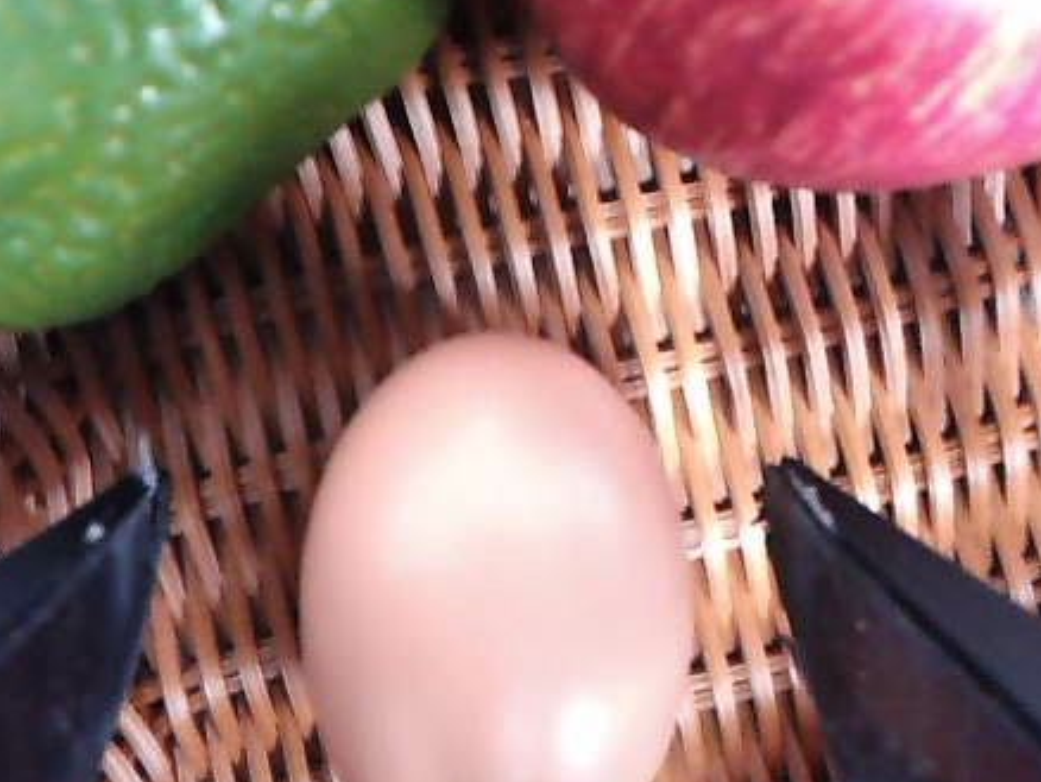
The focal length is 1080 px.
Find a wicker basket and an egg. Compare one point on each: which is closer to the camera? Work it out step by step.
Wicker basket: pixel (978, 350), depth: about 14.0 cm
Egg: pixel (497, 623), depth: about 10.3 cm
Depths: 10.3 < 14.0
Answer: egg
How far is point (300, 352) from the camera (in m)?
0.139
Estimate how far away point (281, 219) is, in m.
0.138
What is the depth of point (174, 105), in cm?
9.0
